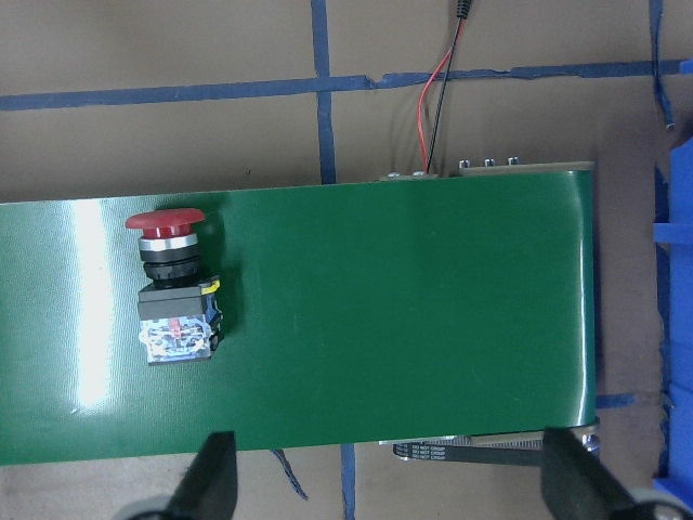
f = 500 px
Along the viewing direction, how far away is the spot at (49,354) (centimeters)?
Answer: 28.6
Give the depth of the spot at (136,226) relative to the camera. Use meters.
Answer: 0.267
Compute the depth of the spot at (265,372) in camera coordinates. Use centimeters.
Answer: 29.1
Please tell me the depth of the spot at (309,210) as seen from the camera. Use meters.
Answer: 0.284
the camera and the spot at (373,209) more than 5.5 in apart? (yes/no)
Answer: Yes.
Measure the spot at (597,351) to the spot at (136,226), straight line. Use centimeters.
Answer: 32.2
